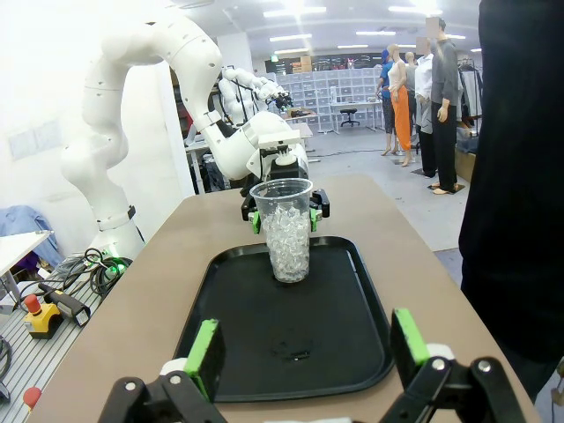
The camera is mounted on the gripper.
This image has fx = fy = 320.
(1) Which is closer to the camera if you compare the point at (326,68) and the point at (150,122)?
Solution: The point at (150,122).
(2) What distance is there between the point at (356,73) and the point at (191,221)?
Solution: 578 cm.
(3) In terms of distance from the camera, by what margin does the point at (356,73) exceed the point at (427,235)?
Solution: 322 cm.
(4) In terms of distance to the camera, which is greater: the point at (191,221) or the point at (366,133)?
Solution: The point at (366,133).
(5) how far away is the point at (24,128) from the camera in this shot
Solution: 176 cm.
